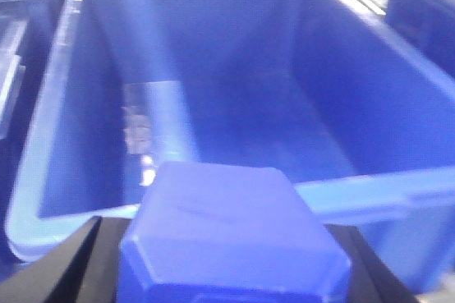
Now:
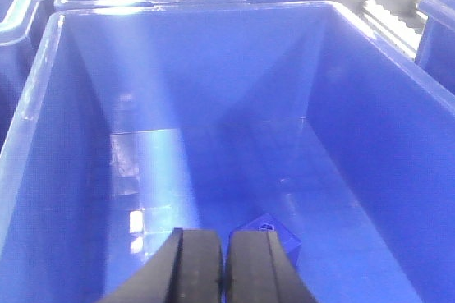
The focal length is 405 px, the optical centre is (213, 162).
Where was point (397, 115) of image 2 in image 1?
[352, 52]
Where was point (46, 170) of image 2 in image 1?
[79, 88]
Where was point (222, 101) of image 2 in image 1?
[216, 56]
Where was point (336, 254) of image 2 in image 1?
[306, 167]
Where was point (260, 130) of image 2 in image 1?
[250, 81]
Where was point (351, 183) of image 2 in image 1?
[323, 117]
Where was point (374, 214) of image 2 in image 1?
[338, 138]
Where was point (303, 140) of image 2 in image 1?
[286, 88]
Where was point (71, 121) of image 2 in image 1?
[93, 64]
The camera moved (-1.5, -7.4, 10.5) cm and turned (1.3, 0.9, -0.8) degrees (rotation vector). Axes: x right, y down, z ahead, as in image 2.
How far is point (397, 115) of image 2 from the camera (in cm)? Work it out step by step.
In image 1: (352, 52)
Lens distortion: small
Without the rotation = (352, 52) rotated by (-1.3, -0.9, 0.8) degrees = (346, 64)
Parallax in x = 346 - 397 = -51 px
Pixels from centre = 346 - 213 = 133 px
Depth = (focal length * move right - pixels from centre * move ahead) / parallax = (405 * (-1.5) - 133 * 10.5) / (-51) = (-607.5 - 1396.5) / (-51) = -2004 / (-51) = 39.3 cm
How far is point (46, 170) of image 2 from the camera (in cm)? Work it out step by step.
In image 1: (79, 88)
Lens distortion: small
Without the rotation = (79, 88) rotated by (-1.3, -0.9, 0.8) degrees = (73, 95)
Parallax in y = 95 - 170 = -75 px
Pixels from centre = 95 - 162 = -67 px
Depth = (focal length * move down - pixels from centre * move ahead) / parallax = (405 * (-7.4) - (-67) * 10.5) / (-75) = (-2997 - (-703.5)) / (-75) = -2293.5 / (-75) = 30.6 cm
